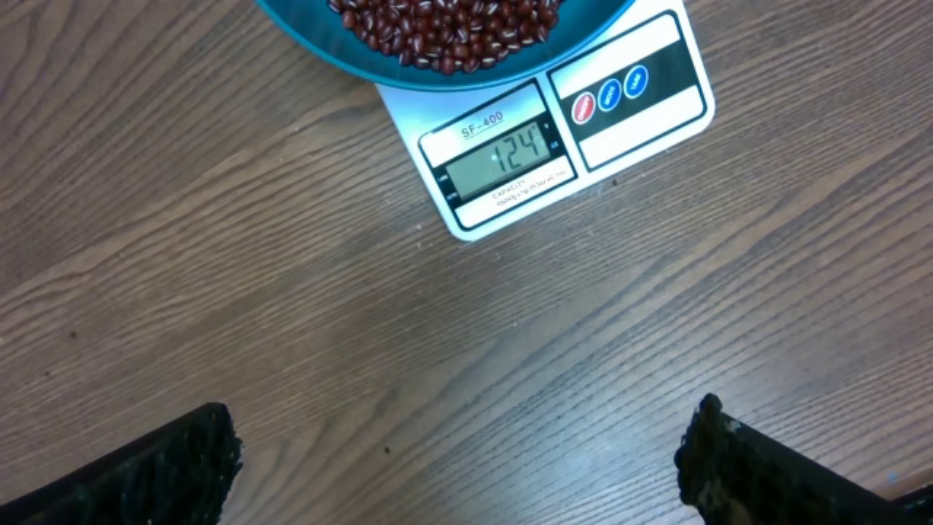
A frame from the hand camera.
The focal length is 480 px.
Q1. fingertips to the scale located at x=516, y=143, full move in tool frame pls
A1. right by 2.5cm, up by 2.0cm, forward by 17.9cm

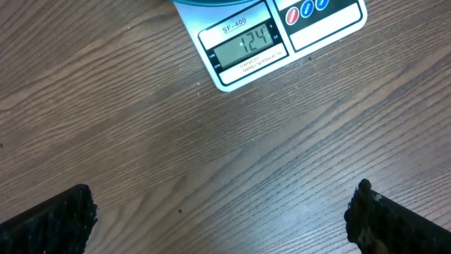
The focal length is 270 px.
Q2. fingertips to the scale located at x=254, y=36, full move in tool frame pls
A2. right by 2.5cm, up by 2.0cm, forward by 17.9cm

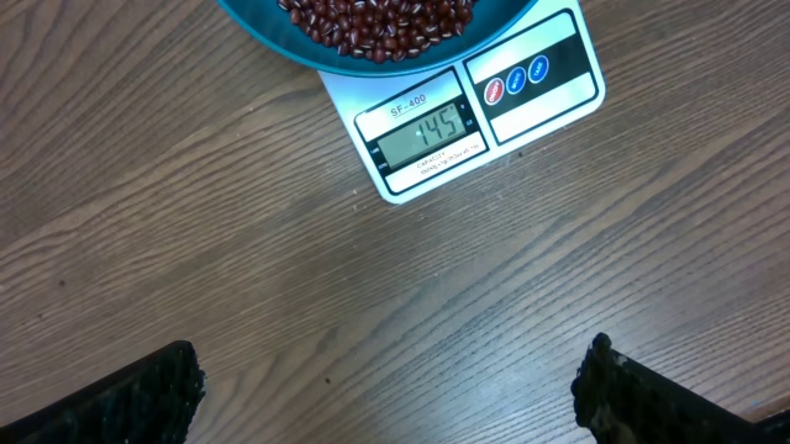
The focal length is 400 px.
Q3. fingertips to the scale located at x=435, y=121, full move in tool frame pls
A3. right by 2.4cm, up by 2.0cm, forward by 17.9cm

